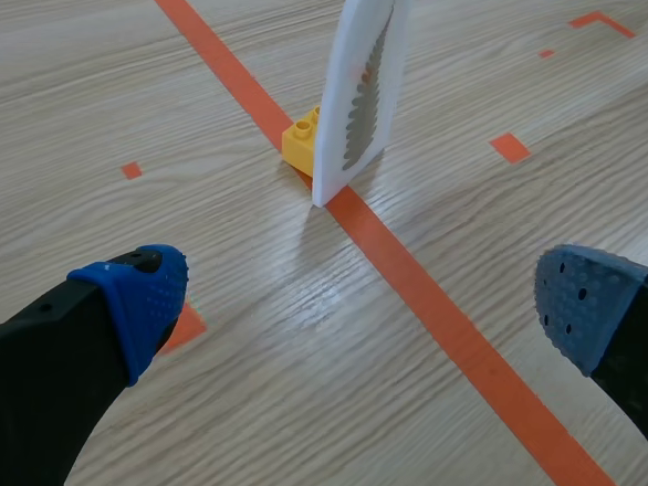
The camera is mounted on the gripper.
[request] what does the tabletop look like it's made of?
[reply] it looks like wood, or a wood-grain laminate.
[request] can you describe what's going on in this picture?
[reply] a gripper with blue-tipped fingers is open over a pale wood-grain table marked with orange tape. ahead of it, a thin white panel with a jagged grey shape on it stands upright, with a yellow toy brick right beside it.
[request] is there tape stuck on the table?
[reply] yes, there are strips and bits of tape on the surface.
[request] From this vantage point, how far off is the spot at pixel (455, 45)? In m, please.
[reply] 0.322 m
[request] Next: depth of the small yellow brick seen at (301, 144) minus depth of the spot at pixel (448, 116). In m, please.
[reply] -0.056 m
